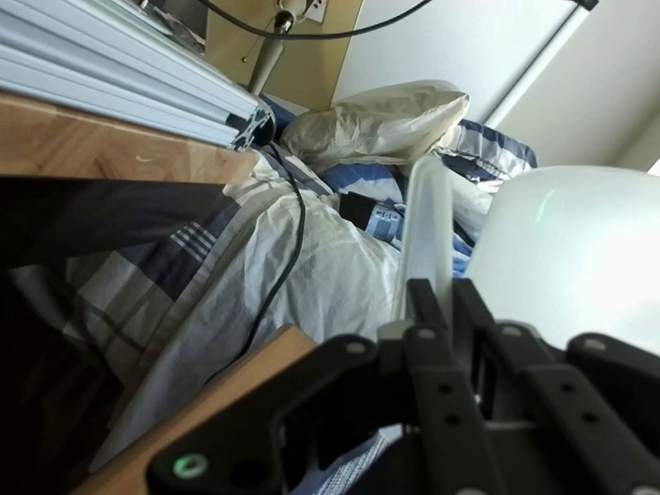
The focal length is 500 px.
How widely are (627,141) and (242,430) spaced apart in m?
2.532

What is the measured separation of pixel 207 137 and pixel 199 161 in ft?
0.070

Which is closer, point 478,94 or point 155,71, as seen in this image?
point 155,71

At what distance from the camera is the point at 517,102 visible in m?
2.178

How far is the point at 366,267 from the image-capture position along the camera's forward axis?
28.29 inches

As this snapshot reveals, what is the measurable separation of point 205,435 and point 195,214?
332 millimetres

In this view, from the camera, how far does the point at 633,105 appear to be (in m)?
2.136

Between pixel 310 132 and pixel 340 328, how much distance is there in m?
0.605

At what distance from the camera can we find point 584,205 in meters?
0.202

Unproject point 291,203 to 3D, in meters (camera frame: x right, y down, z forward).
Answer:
(-0.056, -0.064, 0.743)

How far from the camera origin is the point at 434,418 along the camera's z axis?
89 mm

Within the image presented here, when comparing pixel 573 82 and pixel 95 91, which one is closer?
pixel 95 91

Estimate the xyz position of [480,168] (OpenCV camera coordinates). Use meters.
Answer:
(0.394, -0.206, 1.308)

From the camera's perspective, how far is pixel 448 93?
105.1 cm

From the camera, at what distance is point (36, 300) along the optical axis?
67.1 cm

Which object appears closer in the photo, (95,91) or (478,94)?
(95,91)

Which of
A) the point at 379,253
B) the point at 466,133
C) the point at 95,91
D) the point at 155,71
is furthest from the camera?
the point at 466,133

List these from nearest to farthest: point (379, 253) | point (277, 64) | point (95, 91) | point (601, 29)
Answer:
1. point (95, 91)
2. point (379, 253)
3. point (277, 64)
4. point (601, 29)

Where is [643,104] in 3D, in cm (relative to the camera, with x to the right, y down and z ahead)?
(135.2, -61.8, 212.6)

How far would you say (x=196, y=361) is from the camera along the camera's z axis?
639 millimetres

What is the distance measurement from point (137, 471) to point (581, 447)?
0.176 metres

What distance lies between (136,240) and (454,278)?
24.5cm

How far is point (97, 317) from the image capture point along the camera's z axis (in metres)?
0.670
